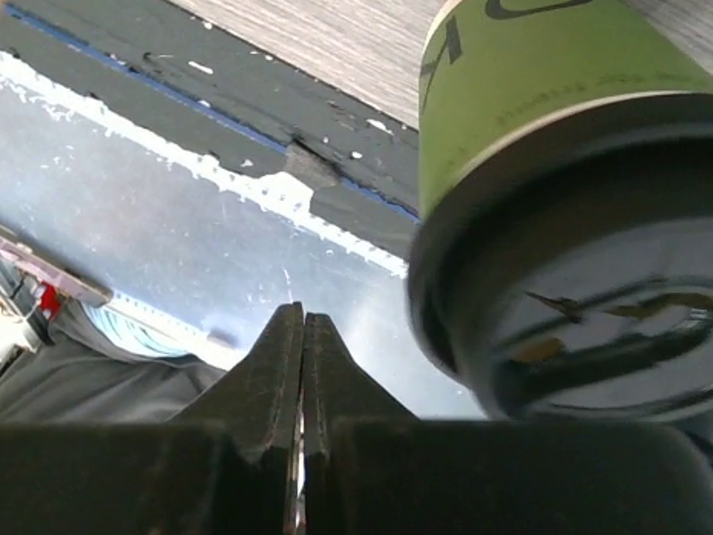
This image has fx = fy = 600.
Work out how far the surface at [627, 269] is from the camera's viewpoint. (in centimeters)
10.5 cm
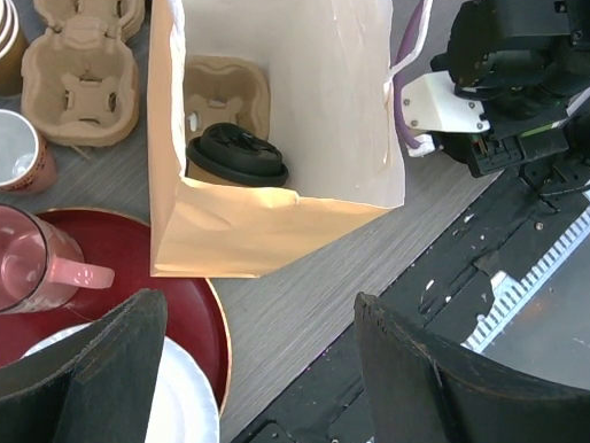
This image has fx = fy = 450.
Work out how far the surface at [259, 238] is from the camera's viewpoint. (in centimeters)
27.3 cm
